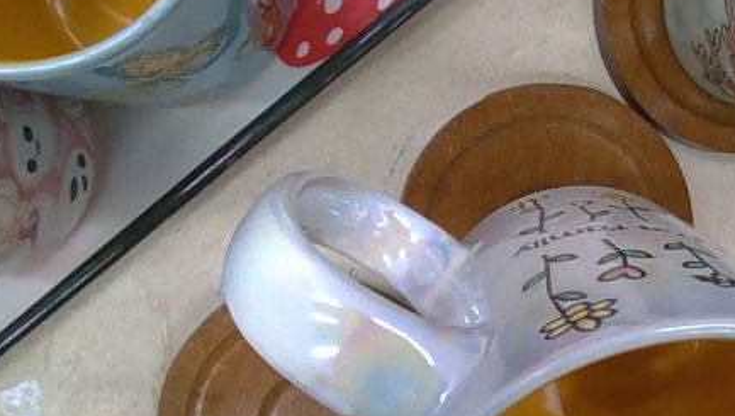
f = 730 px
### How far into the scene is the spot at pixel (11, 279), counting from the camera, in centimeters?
I'd estimate 26.6 centimeters.

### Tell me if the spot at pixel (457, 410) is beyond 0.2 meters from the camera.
No.

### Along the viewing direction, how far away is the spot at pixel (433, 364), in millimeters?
The spot at pixel (433, 364) sits about 106 millimeters away.

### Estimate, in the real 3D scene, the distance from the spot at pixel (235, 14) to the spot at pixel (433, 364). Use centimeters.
11.0 centimeters

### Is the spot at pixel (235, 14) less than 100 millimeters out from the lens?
No.

